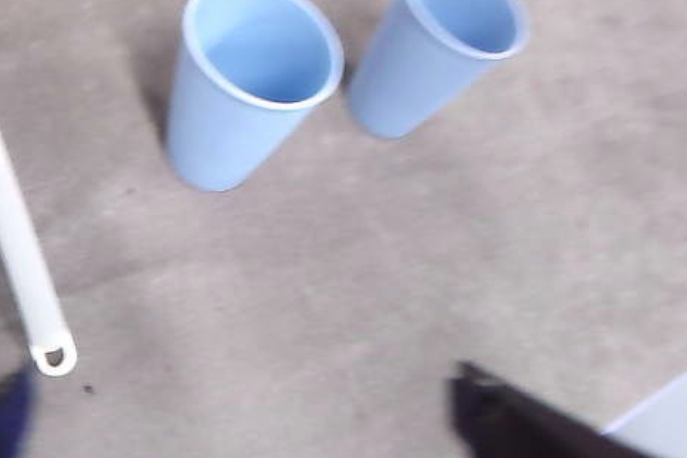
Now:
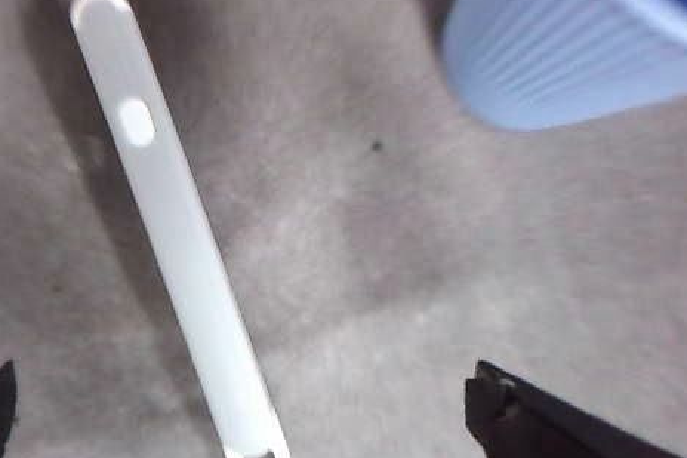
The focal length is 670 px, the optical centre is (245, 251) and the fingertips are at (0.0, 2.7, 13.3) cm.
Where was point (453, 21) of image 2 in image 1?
[168, 127]
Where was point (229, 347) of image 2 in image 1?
[38, 281]
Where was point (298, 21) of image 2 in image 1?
[85, 125]
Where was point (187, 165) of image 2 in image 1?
[16, 184]
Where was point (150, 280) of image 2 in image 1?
out of view
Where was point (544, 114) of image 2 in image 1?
[217, 175]
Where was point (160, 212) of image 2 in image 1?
out of view
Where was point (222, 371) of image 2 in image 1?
[32, 296]
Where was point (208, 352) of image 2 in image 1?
[23, 283]
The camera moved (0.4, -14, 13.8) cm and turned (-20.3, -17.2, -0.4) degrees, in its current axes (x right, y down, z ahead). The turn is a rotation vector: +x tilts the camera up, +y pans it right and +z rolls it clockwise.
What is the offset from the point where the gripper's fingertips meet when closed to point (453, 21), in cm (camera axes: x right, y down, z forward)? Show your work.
In image 1: (168, 127)
Lens distortion: small
Without the rotation = (168, 127) rotated by (20.3, 17.2, 0.4) degrees = (379, -153)
Shift in y = -153 - 21 = -174 px
Pixels from centre = -153 - 251 = -404 px
Depth = (focal length * move down - pixels from centre * move ahead) / shift = (670 * (-14) - (-404) * 13.8) / (-174) = (-9380 - (-5575.2)) / (-174) = -3804.8 / (-174) = 21.9 cm
Right of the camera = (x - centre x) * depth / focal length = (453 - 245) * 21.9 / 670 = 6.8 cm
Down from the camera = (y - centre y) * depth / focal length = (21 - 251) * 21.9 / 670 = -7.5 cm
Offset = (right, down, depth) - fingertips = (6.8, -7.5, 21.9) - (0.0, 2.7, 13.3) = (6.8, -10.2, 8.6) cm
Would closing now pinch that exact spot? no
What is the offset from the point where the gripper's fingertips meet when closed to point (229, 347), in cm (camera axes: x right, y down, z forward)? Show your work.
In image 1: (38, 281)
Lens distortion: small
Without the rotation = (38, 281) rotated by (20.3, 17.2, 0.4) degrees = (243, 38)
Shift in y = 38 - 347 = -309 px
Pixels from centre = 38 - 251 = -213 px
Depth = (focal length * move down - pixels from centre * move ahead) / shift = (670 * (-14) - (-213) * 13.8) / (-309) = (-9380 - (-2939.4)) / (-309) = -6440.6 / (-309) = 20.8 cm
Right of the camera = (x - centre x) * depth / focal length = (229 - 245) * 20.8 / 670 = -0.5 cm
Down from the camera = (y - centre y) * depth / focal length = (347 - 251) * 20.8 / 670 = 3.0 cm
Offset = (right, down, depth) - fingertips = (-0.5, 3.0, 20.8) - (0.0, 2.7, 13.3) = (-0.5, 0.3, 7.5) cm
Would closing now pinch that exact spot? no
